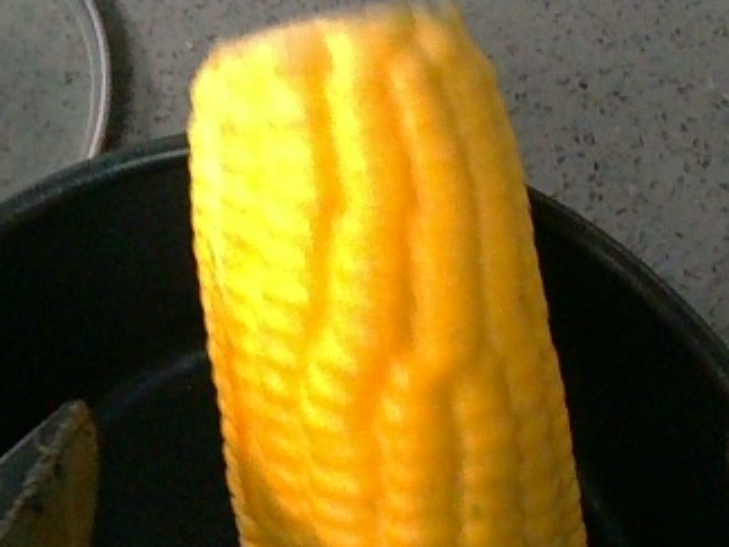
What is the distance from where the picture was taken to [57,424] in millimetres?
93

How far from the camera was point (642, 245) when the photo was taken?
0.24m

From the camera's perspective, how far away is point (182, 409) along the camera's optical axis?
21.6 cm

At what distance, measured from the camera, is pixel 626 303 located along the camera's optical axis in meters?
0.15

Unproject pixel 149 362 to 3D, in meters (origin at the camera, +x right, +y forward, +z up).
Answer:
(-0.052, 0.214, -0.021)

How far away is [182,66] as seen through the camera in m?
0.27

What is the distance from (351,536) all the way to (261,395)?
0.02 metres

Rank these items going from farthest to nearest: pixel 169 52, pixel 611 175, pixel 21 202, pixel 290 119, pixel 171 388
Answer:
pixel 169 52 → pixel 611 175 → pixel 171 388 → pixel 21 202 → pixel 290 119

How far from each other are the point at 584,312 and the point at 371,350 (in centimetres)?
7.1

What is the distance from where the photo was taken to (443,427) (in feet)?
0.33

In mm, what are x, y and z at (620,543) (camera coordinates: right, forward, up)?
(54, 194, -57)

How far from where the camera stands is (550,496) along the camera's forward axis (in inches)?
4.29

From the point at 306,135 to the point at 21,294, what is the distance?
9.4 cm

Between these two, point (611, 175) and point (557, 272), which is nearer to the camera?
point (557, 272)

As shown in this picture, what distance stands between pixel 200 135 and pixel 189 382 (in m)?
0.12

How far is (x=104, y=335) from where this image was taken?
0.20 meters

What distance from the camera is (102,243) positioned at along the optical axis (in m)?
0.17

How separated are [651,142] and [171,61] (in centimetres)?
14.3

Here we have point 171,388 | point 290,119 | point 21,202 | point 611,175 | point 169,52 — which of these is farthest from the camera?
point 169,52

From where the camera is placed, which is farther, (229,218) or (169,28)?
(169,28)

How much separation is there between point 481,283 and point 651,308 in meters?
0.05

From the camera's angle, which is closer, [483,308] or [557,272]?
[483,308]

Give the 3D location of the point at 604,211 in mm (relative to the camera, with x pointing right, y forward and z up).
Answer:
(65, 244, 17)
